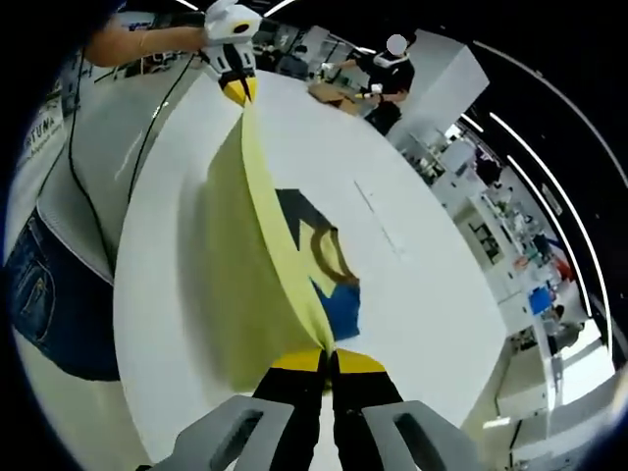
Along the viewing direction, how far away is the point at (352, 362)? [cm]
9.2 cm.
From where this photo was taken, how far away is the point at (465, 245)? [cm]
82.2 cm.
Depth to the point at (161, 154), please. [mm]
318 mm.
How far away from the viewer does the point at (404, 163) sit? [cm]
103.0 cm.
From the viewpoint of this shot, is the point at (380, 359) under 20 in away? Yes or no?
Yes.
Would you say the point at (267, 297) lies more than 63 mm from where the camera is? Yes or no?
Yes.
